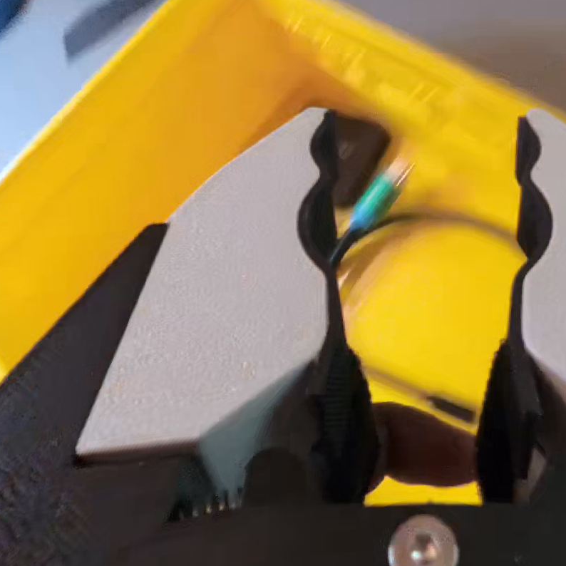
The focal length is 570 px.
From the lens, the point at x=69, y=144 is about 0.322 m away.
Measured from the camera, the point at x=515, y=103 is 0.194 m away.
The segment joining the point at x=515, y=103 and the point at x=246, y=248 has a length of 0.149 m.
